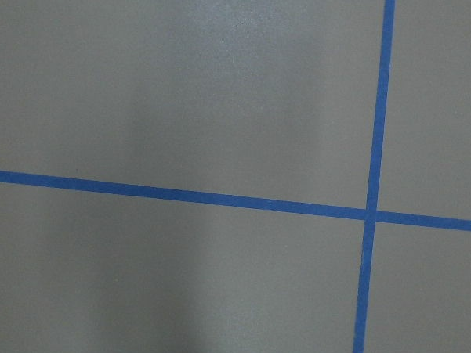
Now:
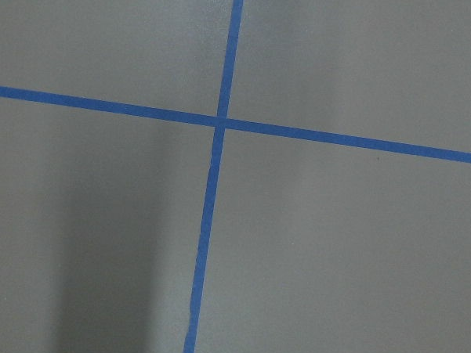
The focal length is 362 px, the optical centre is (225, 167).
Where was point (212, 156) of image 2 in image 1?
[362, 251]
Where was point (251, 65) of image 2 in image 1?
[399, 152]
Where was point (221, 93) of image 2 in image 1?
[368, 183]
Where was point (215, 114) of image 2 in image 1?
[364, 207]
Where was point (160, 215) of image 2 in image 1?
[309, 316]
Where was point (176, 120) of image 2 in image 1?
[323, 214]
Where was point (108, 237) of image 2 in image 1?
[256, 341]
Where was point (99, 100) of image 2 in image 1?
[242, 196]
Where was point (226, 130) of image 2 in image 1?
[377, 223]
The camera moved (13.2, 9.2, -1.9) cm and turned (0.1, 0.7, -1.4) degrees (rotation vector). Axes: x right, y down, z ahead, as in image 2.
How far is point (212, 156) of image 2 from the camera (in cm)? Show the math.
Same point in image 1: (362, 251)
Lens distortion: small
With the camera's turn undone = (362, 251) rotated by (-0.1, -0.7, 1.4) degrees = (355, 255)
Parallax in x = 355 − 212 = 143 px
Pixels from centre = 355 − 225 = 130 px
Depth = (focal length × move right − pixels from centre × move ahead) ÷ parallax = (362 × 13.2 − 130 × (-1.9)) ÷ 143 = (4778.4 − (-247)) ÷ 143 = 5025.4 ÷ 143 = 35.1 cm
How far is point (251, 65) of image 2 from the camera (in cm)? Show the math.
Same point in image 1: (399, 152)
Lens distortion: small
With the camera's turn undone = (399, 152) rotated by (-0.1, -0.7, 1.4) degrees = (394, 157)
Parallax in x = 394 − 251 = 143 px
Pixels from centre = 394 − 225 = 169 px
Depth = (focal length × move right − pixels from centre × move ahead) ÷ parallax = (362 × 13.2 − 169 × (-1.9)) ÷ 143 = (4778.4 − (-321.1)) ÷ 143 = 5099.5 ÷ 143 = 35.7 cm
